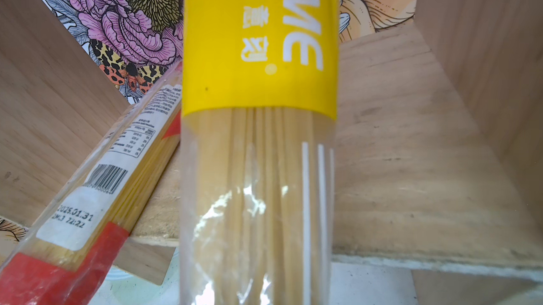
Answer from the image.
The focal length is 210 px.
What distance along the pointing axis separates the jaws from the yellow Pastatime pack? 26 mm
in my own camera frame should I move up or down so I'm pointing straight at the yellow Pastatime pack up
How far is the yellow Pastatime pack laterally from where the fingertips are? right: 6 mm
